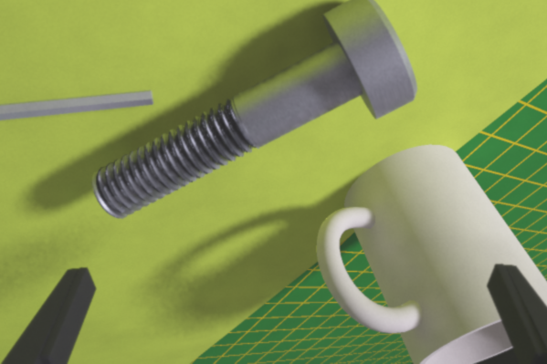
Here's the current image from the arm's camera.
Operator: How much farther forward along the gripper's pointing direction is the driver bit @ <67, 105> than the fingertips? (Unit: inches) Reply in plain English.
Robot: To be level with the driver bit @ <67, 105>, the gripper must still advance 2.2 in.
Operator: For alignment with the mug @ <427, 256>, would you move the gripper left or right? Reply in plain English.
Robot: The lateral correction needed for the mug @ <427, 256> is to the right.
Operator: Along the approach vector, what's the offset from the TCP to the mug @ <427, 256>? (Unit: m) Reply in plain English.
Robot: Only counting the approach direction, the mug @ <427, 256> is forward of the fingertip plane by 0.058 m.
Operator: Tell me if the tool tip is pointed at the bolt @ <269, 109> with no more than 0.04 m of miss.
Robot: yes
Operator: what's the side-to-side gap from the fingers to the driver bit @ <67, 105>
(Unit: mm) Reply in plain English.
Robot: Measured sideways from the fingers, the position of the driver bit @ <67, 105> is 71 mm left.
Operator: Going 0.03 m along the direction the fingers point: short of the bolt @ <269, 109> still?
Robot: yes
